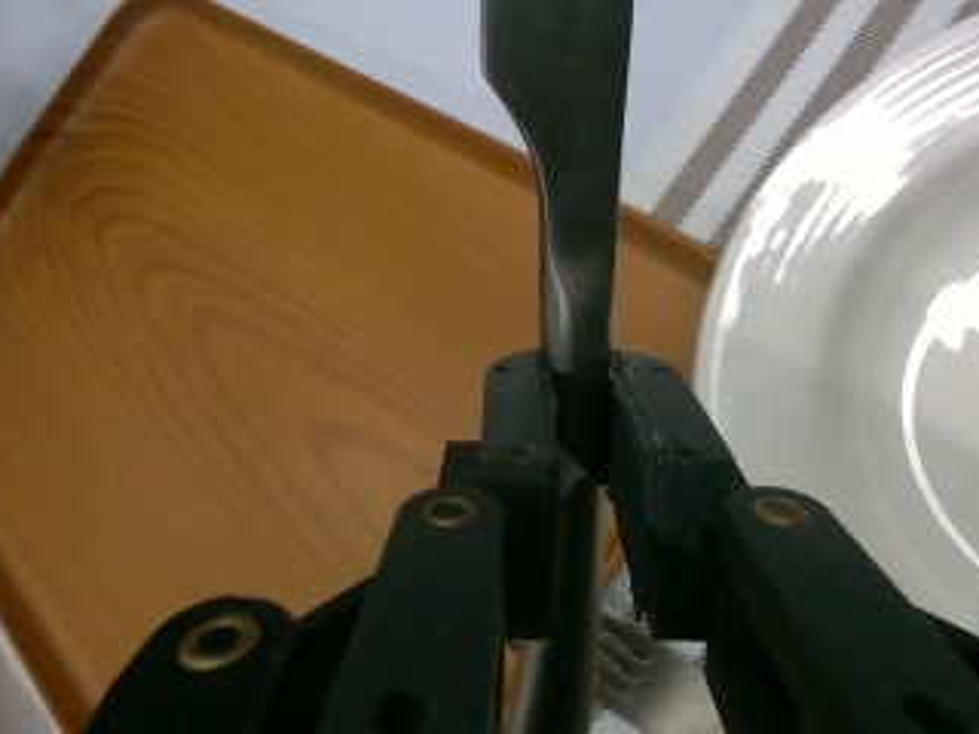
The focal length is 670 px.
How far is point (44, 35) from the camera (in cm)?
39.9
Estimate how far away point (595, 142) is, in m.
0.080
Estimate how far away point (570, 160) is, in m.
0.081
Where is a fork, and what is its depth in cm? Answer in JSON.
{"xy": [650, 686], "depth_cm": 18.3}
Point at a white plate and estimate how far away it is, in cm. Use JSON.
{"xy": [934, 374], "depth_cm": 17.3}
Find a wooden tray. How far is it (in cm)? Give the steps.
Pixel: (227, 298)
Edge pixels: (12, 631), (385, 93)
Size in pixels = sqrt((385 - 12)^2 + (631 - 93)^2) = 655 px
Real size: about 26.7 cm
Distance = focal length * real size / size in pixels = 670 * 26.7 / 655 = 27.3 cm
